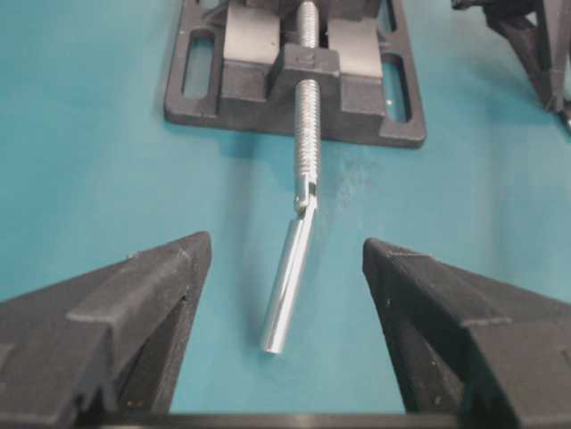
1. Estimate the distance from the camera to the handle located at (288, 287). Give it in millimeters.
Approximately 271 mm.
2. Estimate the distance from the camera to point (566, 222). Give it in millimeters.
Approximately 354 mm.
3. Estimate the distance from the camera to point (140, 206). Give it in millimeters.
Approximately 314 mm.
